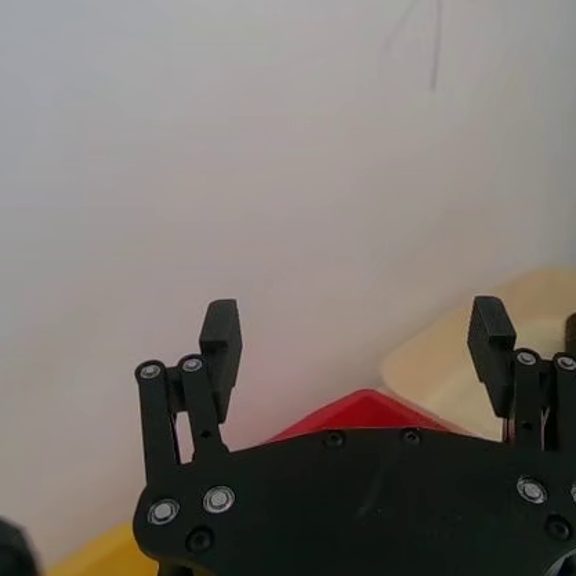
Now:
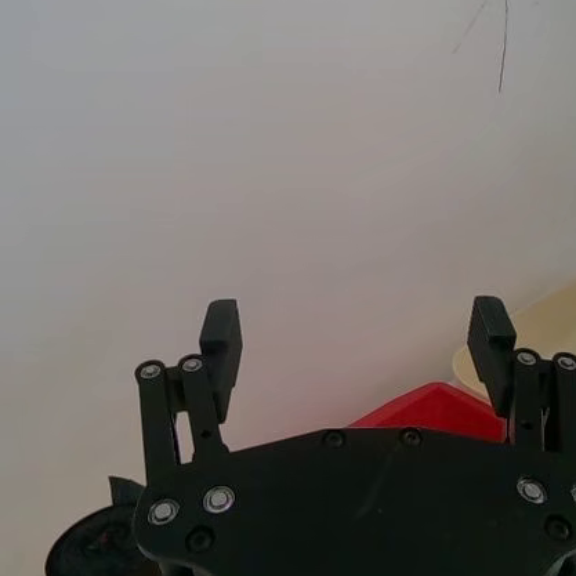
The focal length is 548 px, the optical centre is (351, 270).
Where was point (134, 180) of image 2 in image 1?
[26, 174]
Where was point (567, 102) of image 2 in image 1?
[501, 103]
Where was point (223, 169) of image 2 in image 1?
[131, 164]
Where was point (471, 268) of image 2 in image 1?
[405, 270]
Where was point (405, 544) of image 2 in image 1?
on the gripper
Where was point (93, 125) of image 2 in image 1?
out of view
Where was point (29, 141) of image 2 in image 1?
out of view
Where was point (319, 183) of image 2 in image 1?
[241, 180]
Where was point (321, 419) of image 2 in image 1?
[245, 429]
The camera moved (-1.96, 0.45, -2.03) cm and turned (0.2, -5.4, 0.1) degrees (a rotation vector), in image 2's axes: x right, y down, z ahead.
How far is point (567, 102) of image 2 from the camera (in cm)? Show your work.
In image 1: (501, 103)
Lens distortion: small
Without the rotation = (501, 103) rotated by (-0.2, 5.4, -0.1) degrees = (558, 100)
Shift in x = 558 - 567 = -9 px, too small to triangulate
Depth ≈ 65.7 cm
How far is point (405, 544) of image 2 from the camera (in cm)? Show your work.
In image 1: it moves with the camera, so can't triangulate
Depth ≈ 9.3 cm
